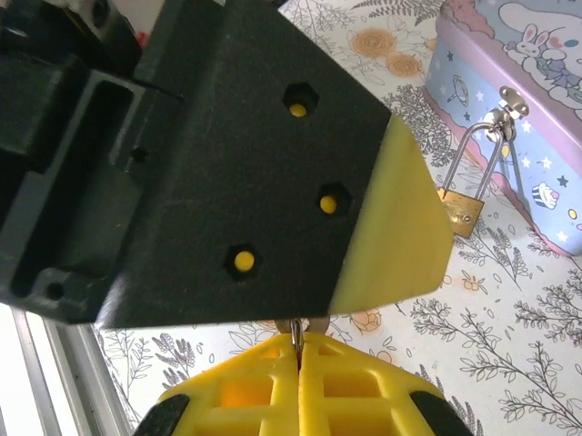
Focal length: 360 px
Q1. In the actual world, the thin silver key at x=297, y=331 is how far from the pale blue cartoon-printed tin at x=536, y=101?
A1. 18.8 centimeters.

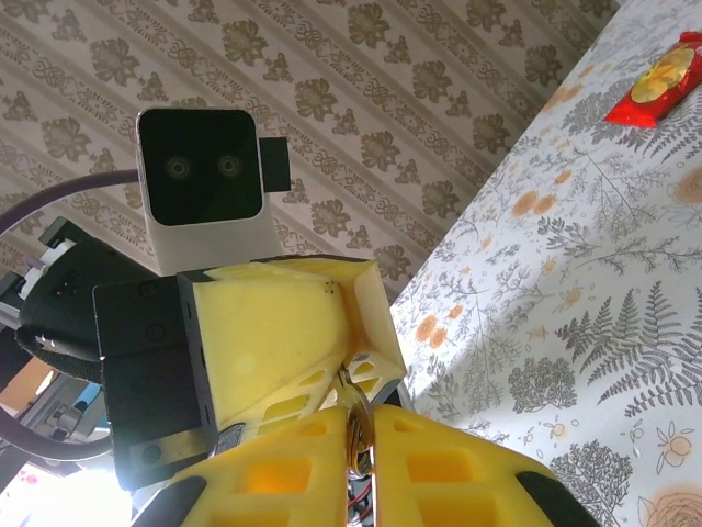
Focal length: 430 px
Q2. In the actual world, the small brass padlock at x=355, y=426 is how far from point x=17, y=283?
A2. 41.1 centimeters.

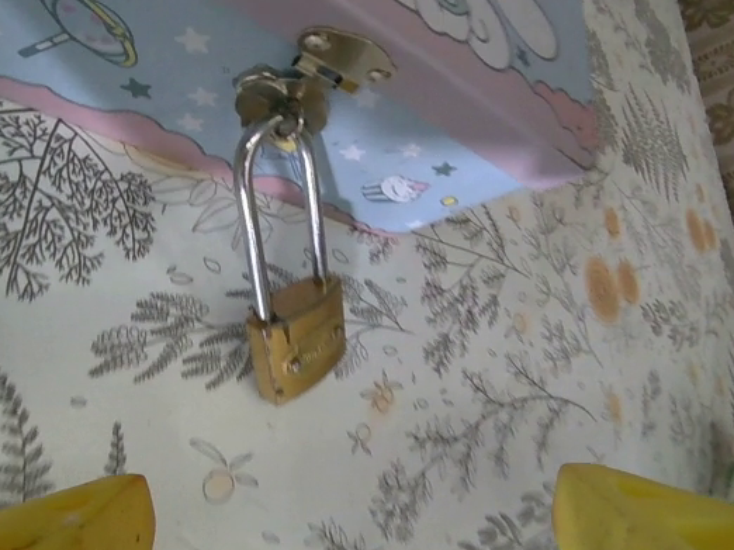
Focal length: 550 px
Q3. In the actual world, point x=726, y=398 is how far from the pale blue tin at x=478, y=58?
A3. 43.2 centimeters.

